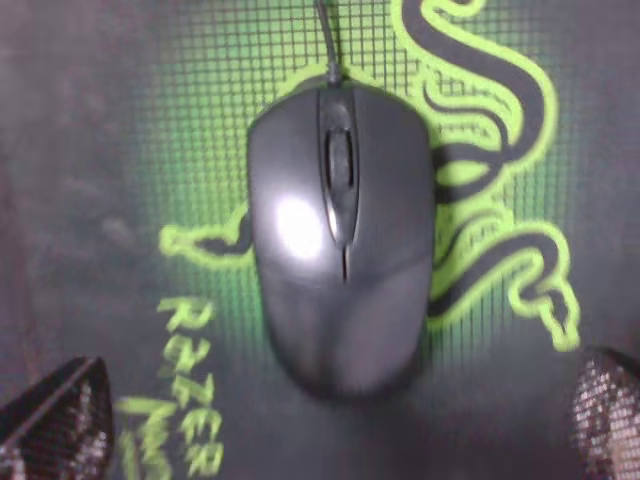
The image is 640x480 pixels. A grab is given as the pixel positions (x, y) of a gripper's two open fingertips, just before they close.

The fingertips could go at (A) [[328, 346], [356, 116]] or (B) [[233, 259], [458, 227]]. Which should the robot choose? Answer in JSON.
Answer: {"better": "B", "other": "too_narrow"}

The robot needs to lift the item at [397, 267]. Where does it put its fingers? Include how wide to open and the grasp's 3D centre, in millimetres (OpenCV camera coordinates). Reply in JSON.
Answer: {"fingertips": [[223, 239], [460, 233]], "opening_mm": 80, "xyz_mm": [7, -2, 205]}

